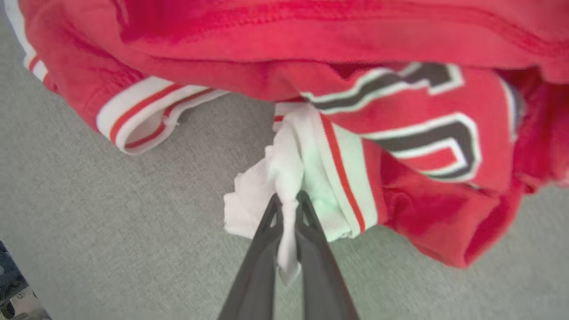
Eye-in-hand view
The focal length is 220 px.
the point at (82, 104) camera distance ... 3.9 inches
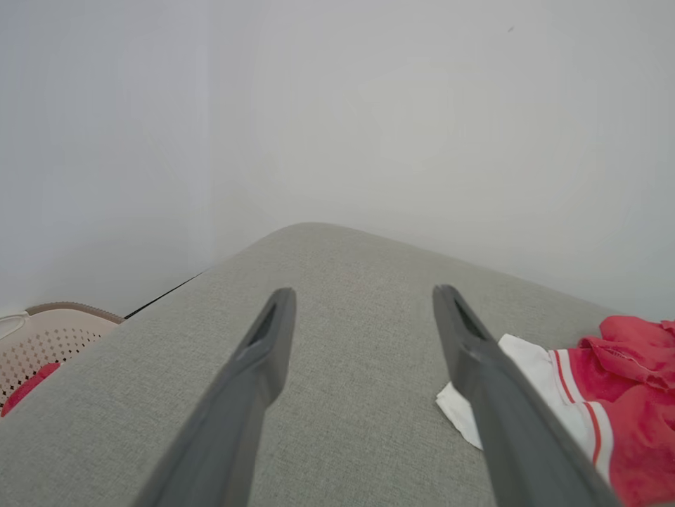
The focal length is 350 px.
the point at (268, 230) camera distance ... 33.4 inches
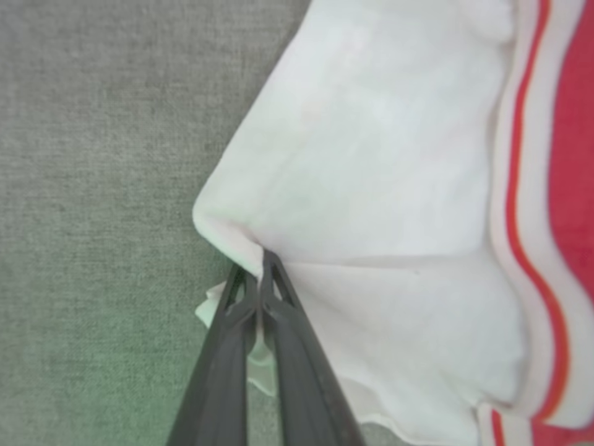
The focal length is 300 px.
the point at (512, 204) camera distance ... 3.8 inches
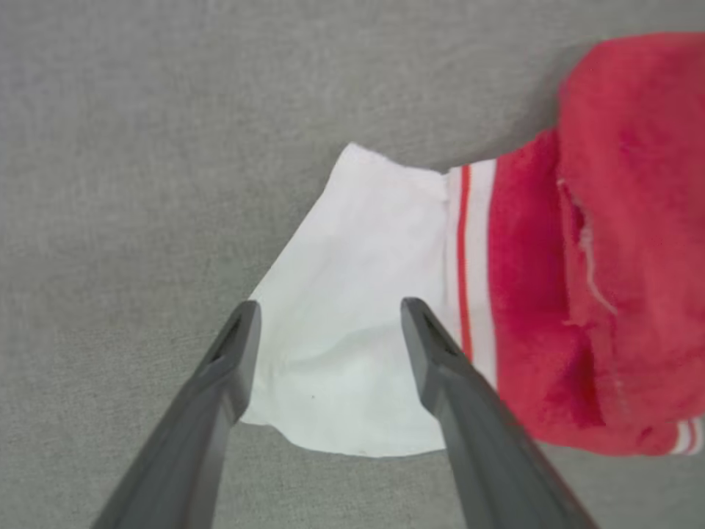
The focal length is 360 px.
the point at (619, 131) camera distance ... 5.3 inches
